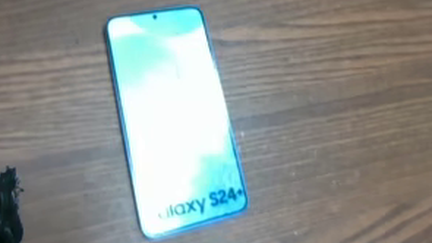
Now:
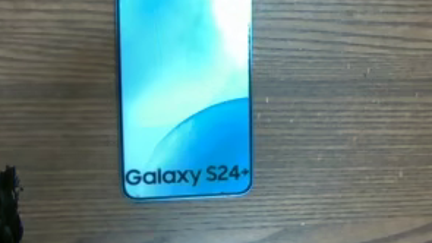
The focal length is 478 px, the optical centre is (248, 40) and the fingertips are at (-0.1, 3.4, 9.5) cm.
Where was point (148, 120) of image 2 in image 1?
[154, 166]
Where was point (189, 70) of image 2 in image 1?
[179, 119]
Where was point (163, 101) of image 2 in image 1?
[163, 147]
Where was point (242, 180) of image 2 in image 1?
[239, 200]
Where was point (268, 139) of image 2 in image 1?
[251, 165]
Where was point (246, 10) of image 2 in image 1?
[213, 69]
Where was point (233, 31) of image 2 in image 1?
[206, 85]
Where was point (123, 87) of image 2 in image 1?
[128, 144]
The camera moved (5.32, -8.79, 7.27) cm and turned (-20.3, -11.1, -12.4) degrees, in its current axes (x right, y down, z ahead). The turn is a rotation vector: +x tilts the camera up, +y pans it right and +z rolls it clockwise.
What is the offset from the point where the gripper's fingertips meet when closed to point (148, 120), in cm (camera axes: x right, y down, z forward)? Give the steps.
In image 1: (154, 166)
Lens distortion: small
Corrected for the turn = (154, 166) rotated by (20.3, 11.1, 12.4) degrees = (243, -19)
Shift in y = -19 - 120 = -139 px
Pixels from centre = -19 - 40 = -59 px
Depth = (focal length * move down - pixels from centre * move ahead) / shift = (478 * (-8.79) - (-59) * 7.27) / (-139) = (-4201.62 - (-428.93)) / (-139) = -3772.69 / (-139) = 27.1 cm
Right of the camera = (x - centre x) * depth / focal length = (148 - 248) * 27.1 / 478 = -5.7 cm
Down from the camera = (y - centre y) * depth / focal length = (120 - 40) * 27.1 / 478 = 4.5 cm
From the fingertips = (right, down, depth) - fingertips = (-5.7, 4.5, 27.1) - (-0.1, 3.4, 9.5) = (-5.6, 1.1, 17.6) cm
If I closed now, would that point be between the fingertips? no
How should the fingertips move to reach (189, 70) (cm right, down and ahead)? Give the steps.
In image 1: (179, 119)
Lens distortion: small
Corrected for the turn = (179, 119) rotated by (20.3, 11.1, 12.4) degrees = (275, -58)
Shift in y = -58 - 70 = -128 px
Pixels from centre = -58 - 40 = -98 px
Depth = (focal length * move down - pixels from centre * move ahead) / shift = (478 * (-8.79) - (-98) * 7.27) / (-128) = (-4201.62 - (-712.46)) / (-128) = -3489.16 / (-128) = 27.3 cm
Right of the camera = (x - centre x) * depth / focal length = (189 - 248) * 27.3 / 478 = -3.4 cm
Down from the camera = (y - centre y) * depth / focal length = (70 - 40) * 27.3 / 478 = 1.7 cm
From the fingertips = (right, down, depth) - fingertips = (-3.4, 1.7, 27.3) - (-0.1, 3.4, 9.5) = (-3.3, -1.7, 17.8) cm
If I closed now, would that point be between the fingertips? no
